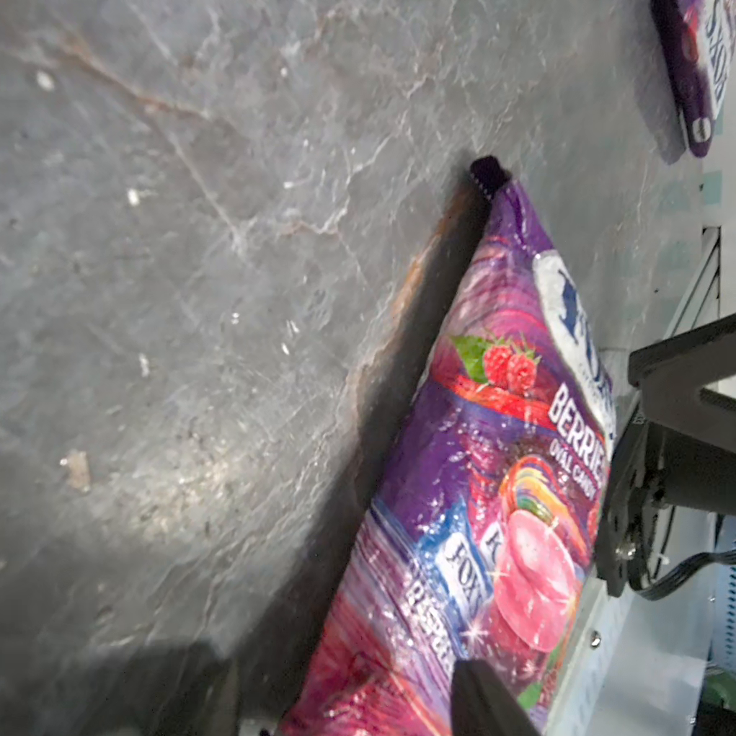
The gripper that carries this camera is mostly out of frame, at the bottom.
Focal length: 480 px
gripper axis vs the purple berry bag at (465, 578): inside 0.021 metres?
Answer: No
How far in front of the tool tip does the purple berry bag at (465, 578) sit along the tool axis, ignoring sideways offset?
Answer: 2.4 centimetres.
